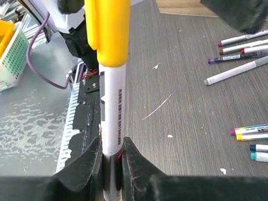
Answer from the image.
> Fingertips to the white pen barrel located at <112, 107>, what's the distance?
6.1 cm
> How close are the fingertips to the yellow cap located at <106, 17>, distance-wise?
9.6 cm
